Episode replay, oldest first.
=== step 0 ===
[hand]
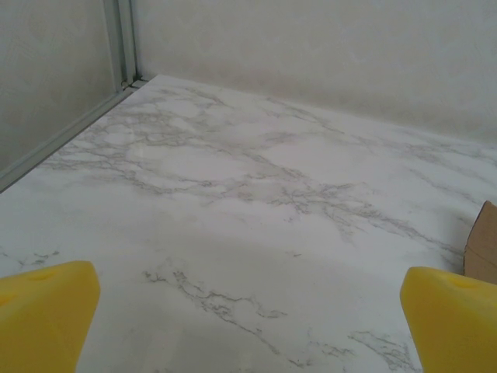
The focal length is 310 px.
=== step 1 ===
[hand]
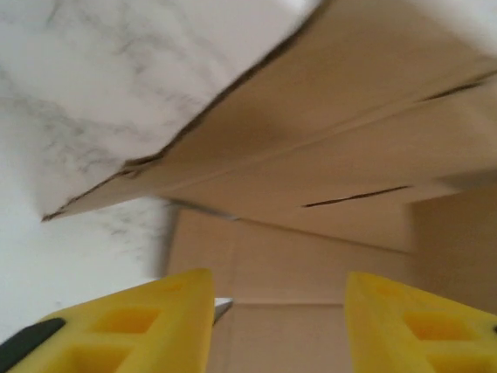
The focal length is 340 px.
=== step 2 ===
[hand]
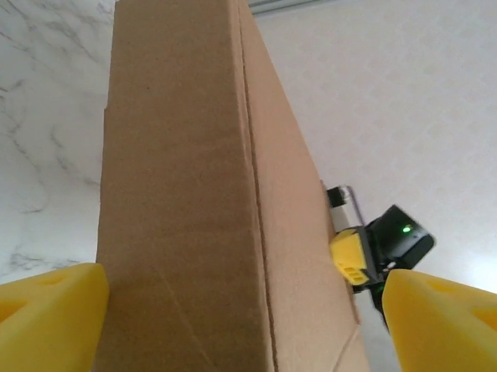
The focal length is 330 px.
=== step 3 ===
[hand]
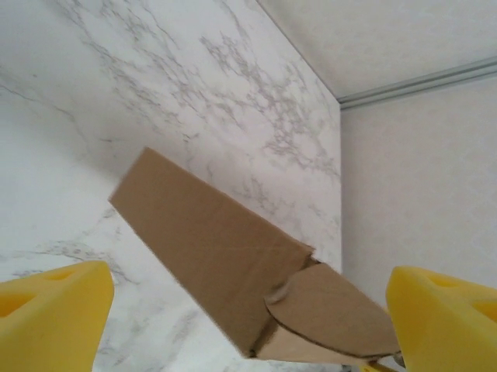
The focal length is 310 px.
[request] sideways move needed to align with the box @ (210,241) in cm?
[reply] left 2.0
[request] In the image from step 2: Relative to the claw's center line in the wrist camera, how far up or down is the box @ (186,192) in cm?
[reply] up 2.5
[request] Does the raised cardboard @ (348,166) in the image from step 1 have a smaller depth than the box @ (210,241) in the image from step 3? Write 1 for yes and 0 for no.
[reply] 1
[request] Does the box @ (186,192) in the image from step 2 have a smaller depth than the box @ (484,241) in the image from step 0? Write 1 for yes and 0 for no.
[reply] 1
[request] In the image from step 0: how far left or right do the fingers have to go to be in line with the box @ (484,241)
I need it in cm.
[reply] right 19.0
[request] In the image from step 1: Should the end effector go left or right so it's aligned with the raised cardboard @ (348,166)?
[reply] right
